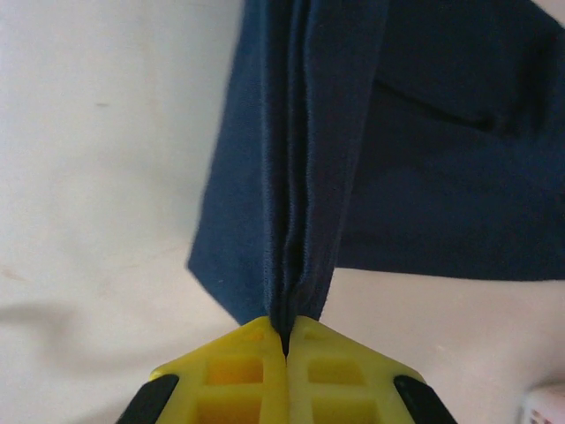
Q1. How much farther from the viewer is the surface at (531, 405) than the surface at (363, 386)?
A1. The surface at (531, 405) is farther from the camera than the surface at (363, 386) by 12.8 in.

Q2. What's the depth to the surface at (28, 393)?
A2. Relative to the camera, the surface at (28, 393) sits at a depth of 8.0 in.

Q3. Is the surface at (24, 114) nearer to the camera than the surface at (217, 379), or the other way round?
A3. Between the surface at (217, 379) and the surface at (24, 114), the one closer to the camera is the surface at (217, 379).

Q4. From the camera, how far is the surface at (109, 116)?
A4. The z-distance from the camera to the surface at (109, 116) is 7.8 in.

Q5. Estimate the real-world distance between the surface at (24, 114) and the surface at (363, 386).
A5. The distance of the surface at (24, 114) from the surface at (363, 386) is about 8.3 in.

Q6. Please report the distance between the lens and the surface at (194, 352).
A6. The distance from the camera to the surface at (194, 352) is 2.8 in.

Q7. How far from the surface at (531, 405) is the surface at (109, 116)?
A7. As the crow flies, the surface at (109, 116) to the surface at (531, 405) is 19.8 in.

